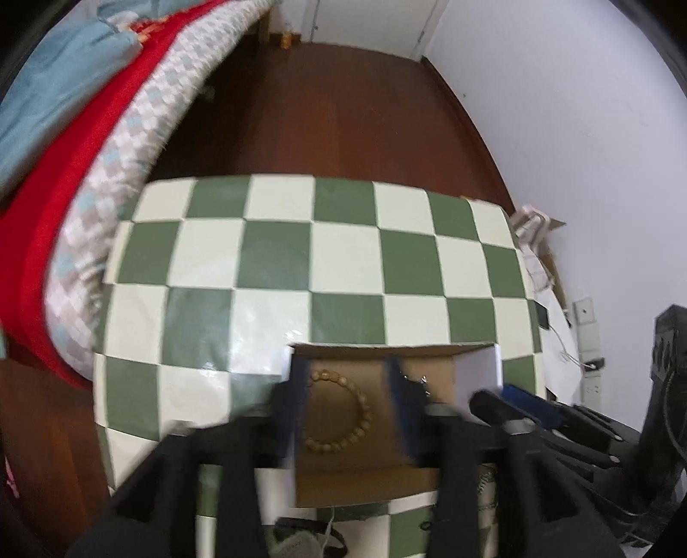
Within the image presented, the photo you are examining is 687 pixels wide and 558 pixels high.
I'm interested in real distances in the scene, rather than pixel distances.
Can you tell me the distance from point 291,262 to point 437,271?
0.165m

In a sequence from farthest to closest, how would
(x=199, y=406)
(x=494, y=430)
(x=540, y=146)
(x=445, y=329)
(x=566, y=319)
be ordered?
(x=540, y=146)
(x=566, y=319)
(x=445, y=329)
(x=199, y=406)
(x=494, y=430)

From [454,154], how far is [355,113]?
0.514 m

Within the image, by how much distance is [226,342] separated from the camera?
0.224 meters

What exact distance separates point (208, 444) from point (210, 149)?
1058 millimetres

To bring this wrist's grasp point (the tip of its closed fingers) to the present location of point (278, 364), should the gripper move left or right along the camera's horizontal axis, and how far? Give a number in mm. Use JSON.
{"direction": "left", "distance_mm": 61}

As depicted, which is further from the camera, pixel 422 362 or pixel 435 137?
pixel 435 137

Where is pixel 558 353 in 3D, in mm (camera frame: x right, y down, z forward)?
(619, 182, 564)

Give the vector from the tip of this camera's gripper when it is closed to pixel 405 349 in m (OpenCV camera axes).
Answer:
(0.046, 0.010, 0.066)

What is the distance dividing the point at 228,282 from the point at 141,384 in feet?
0.467

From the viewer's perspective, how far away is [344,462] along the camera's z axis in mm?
211

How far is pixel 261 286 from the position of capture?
247 millimetres

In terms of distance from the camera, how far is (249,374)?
22.0cm

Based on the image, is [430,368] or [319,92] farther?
[319,92]

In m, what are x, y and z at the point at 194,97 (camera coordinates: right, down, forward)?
(-0.340, -0.434, 0.397)

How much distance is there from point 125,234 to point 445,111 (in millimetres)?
1652

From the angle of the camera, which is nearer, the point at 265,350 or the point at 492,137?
the point at 265,350

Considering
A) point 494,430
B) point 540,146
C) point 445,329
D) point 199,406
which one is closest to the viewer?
point 494,430

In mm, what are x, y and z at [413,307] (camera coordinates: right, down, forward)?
(72, 18, 274)

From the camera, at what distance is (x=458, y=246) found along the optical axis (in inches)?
12.37

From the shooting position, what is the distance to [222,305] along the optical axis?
0.766ft

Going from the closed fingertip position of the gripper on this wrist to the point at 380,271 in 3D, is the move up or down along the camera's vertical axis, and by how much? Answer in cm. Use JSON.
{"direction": "up", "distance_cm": 5.6}

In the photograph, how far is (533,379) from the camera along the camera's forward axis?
0.923 ft

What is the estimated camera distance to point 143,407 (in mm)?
183

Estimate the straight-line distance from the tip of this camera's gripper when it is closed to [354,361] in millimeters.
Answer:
116

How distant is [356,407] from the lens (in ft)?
0.752

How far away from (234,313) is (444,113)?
5.203 ft
